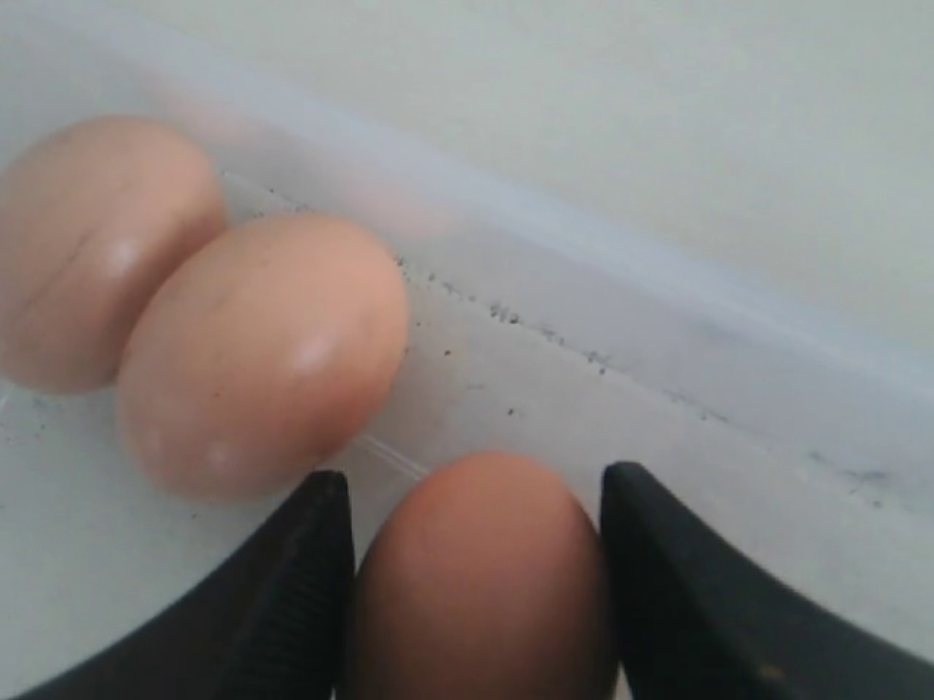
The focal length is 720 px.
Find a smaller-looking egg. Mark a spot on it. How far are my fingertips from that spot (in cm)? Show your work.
Where the fingertips would meet: at (473, 524), depth ~ 12.0 cm
Smaller-looking egg: at (264, 353), depth ~ 11.2 cm
Ahead = object depth - fingertip depth = 11.2 - 12.0 = -0.8 cm
Right of the fingertips ~ -3.3 cm
Down from the fingertips ~ -2.9 cm
Straight-line distance = sqrt(ahead**2 + right**2 + down**2) = sqrt((-0.8)**2 + (-3.3)**2 + (-2.9)**2) = 4.5 cm
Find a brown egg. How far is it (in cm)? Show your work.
Pixel: (111, 200)
Edge pixels: (112, 117), (112, 381)
Span in pixels = 381 - 117 = 264 px
Real span ~ 5.0 cm
Distance from the camera = focal length * real span / span in pixels = 720 * 5.0 / 264 = 13.6 cm
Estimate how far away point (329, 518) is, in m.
0.103
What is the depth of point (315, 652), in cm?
9.6
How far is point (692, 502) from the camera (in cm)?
13.7
